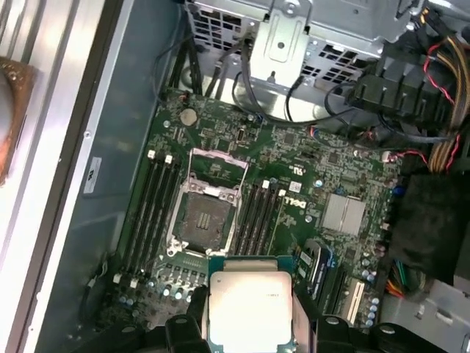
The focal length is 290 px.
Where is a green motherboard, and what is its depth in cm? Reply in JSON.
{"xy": [230, 184], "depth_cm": 35.1}
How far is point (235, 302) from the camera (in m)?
0.149
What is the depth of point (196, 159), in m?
0.349
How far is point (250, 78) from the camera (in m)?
0.278
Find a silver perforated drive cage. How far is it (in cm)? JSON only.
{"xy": [324, 40], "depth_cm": 27.4}
